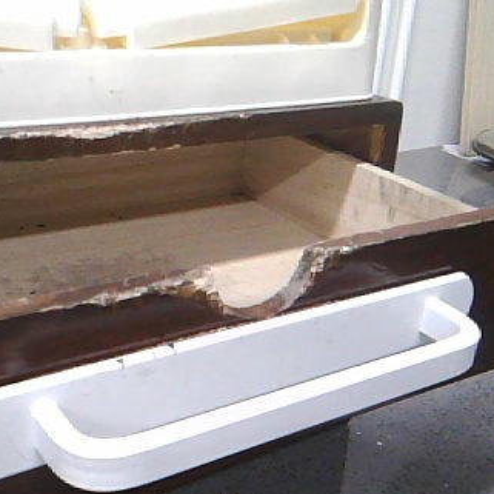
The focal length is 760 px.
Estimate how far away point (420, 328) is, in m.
0.291
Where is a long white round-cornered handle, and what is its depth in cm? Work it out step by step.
Position in the image: (103, 422)
Edge pixels: (206, 336), (235, 451)
Size in pixels = √((235 − 206)² + (451 − 336)²) = 119 px
True size ≈ 3.8 cm
Depth = focal length × true size / size in pixels = 760 × 3.8 / 119 = 24.3 cm
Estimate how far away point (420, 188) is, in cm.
38.8
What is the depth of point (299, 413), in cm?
23.4
